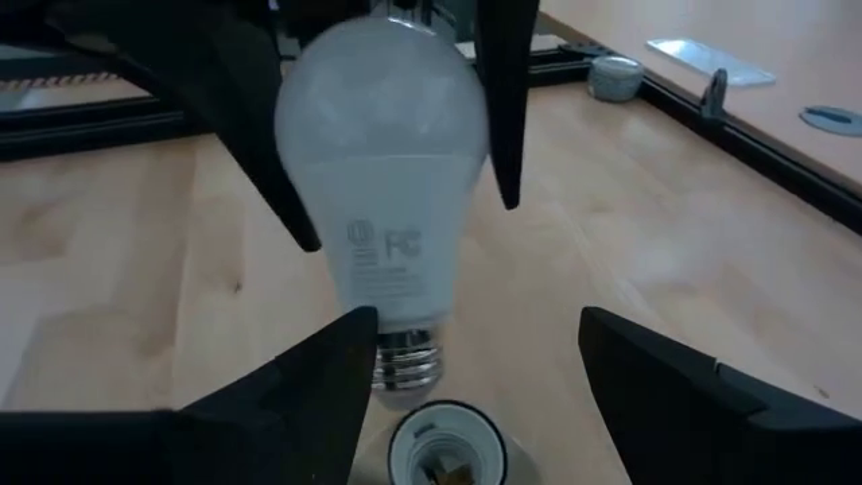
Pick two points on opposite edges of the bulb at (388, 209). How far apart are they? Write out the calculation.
Real size ≈ 4.7 cm
Opposite edges: (321, 237), (478, 173)
Apparent size = sqrt((478 - 321)^2 + (237 - 173)^2) = 170 px
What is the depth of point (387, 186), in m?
0.107
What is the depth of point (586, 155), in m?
0.440
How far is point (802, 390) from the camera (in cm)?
25.1
